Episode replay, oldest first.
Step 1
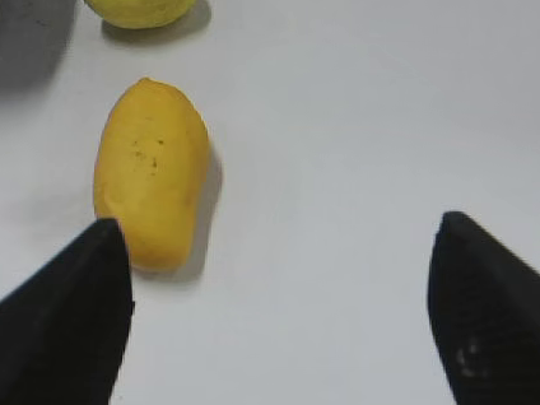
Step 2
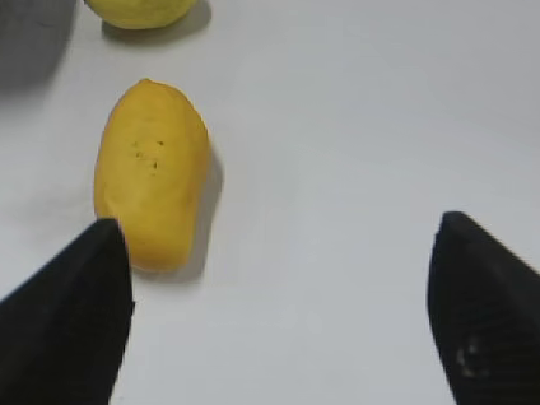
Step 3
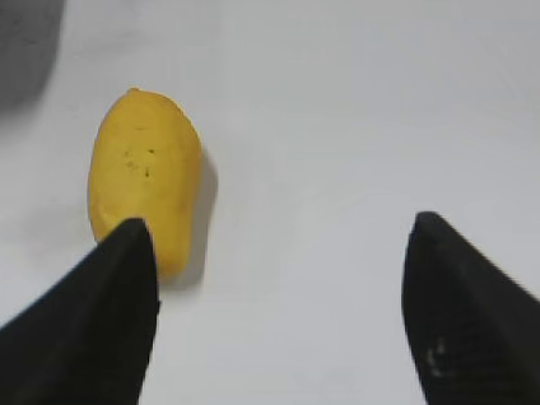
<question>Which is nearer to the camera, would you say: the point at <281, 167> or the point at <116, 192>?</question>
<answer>point at <116, 192></answer>
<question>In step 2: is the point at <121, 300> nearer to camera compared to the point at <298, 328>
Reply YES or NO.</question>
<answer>YES</answer>
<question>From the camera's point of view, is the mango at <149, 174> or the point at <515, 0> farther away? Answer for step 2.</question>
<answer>point at <515, 0></answer>
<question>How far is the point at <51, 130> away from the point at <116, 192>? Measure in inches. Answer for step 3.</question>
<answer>4.4</answer>
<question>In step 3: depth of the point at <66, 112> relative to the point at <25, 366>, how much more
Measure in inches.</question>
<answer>13.3</answer>
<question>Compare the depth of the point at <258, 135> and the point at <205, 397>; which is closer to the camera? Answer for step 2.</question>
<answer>point at <205, 397></answer>
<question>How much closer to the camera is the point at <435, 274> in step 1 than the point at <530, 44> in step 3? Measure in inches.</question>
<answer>12.9</answer>
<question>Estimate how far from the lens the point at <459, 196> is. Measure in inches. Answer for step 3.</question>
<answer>15.0</answer>
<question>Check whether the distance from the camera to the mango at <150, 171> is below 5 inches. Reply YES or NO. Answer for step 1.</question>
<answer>NO</answer>
